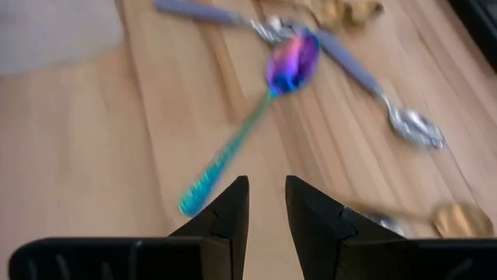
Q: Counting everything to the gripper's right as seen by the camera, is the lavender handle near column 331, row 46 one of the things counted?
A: Yes
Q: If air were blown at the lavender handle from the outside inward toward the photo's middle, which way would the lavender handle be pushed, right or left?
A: Left
